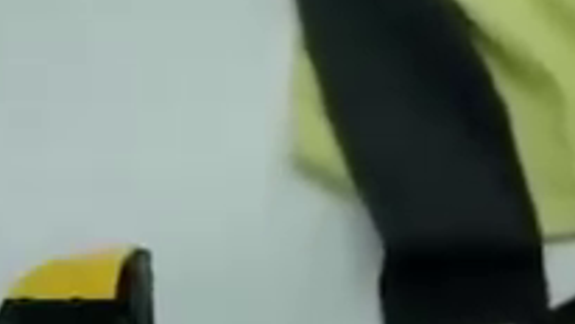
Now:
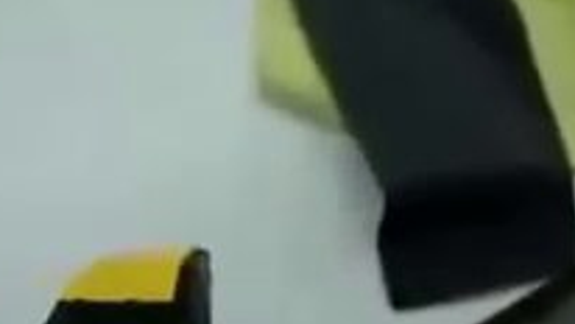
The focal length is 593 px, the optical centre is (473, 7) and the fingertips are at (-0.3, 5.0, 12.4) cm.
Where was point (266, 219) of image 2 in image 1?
[289, 263]
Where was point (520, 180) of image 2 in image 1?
[498, 246]
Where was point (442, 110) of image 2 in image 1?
[435, 186]
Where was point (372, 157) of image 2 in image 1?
[378, 221]
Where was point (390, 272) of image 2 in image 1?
[388, 311]
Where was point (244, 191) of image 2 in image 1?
[272, 240]
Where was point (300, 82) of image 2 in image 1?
[323, 158]
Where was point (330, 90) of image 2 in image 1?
[347, 166]
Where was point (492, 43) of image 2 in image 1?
[480, 134]
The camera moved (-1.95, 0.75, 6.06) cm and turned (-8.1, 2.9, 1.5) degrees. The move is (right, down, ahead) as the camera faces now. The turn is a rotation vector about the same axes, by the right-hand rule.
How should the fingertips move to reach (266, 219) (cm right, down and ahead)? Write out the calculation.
In image 1: (289, 263)
Lens distortion: too large to triangulate
Depth by eye ≈ 21.0 cm
Right of the camera ≈ -8.0 cm
Down from the camera ≈ 8.2 cm
Offset = (right, down, depth) - fingertips = (-8.0, 8.2, 21.0) - (-0.3, 5.0, 12.4) = (-7.7, 3.2, 8.6) cm
If I closed now, would that point be between the fingertips? no
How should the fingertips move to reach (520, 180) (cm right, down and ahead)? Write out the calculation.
In image 1: (498, 246)
Lens distortion: noticeable, but triangulation still works here
With the camera's turn undone = (498, 246) rotated by (8.1, -2.9, -1.5) degrees = (472, 153)
Parallax in x = 472 - 520 = -48 px
Pixels from centre = 472 - 473 = -1 px
Depth = (focal length × move right - pixels from centre × move ahead) / parallax = (593 × (-1.95) - (-1) × 6.06) / (-48) = (-1156.35 - (-6.06)) / (-48) = -1150.29 / (-48) = 24.0 cm
Right of the camera ≈ 2.0 cm
Down from the camera ≈ 7.2 cm
Offset = (right, down, depth) - fingertips = (2.0, 7.2, 24.0) - (-0.3, 5.0, 12.4) = (2.3, 2.2, 11.6) cm
If I closed now, would that point be between the fingertips? no
